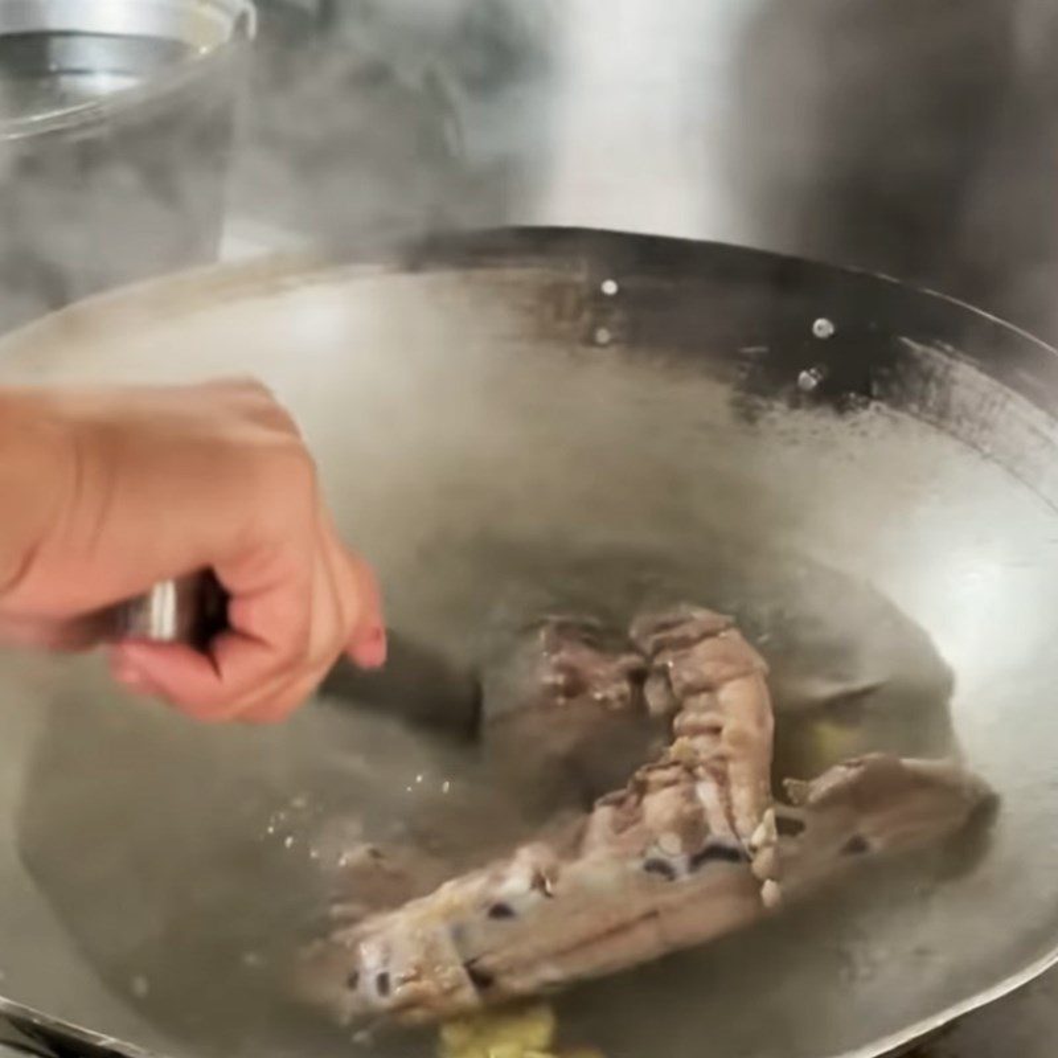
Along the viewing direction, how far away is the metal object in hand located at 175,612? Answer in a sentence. The metal object in hand located at 175,612 sits 0.819 meters from the camera.
